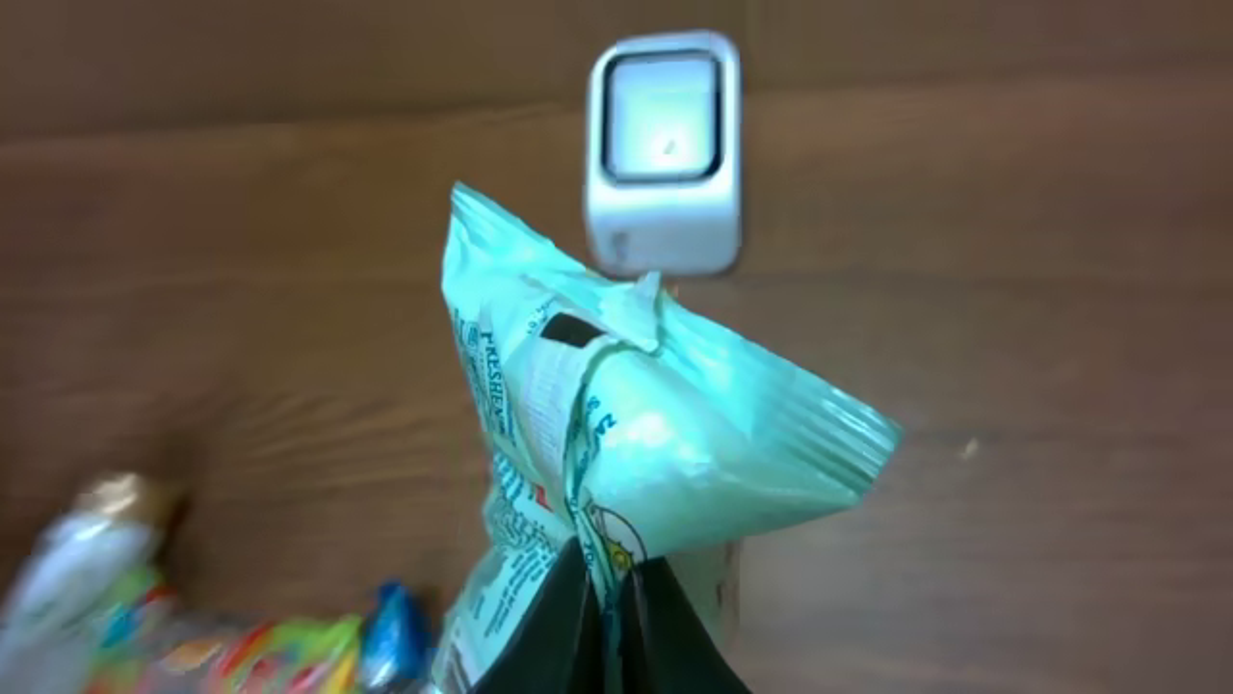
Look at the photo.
object width the gold cap	2.8 cm
the packet located at (679, 444) camera distance	8.4 cm
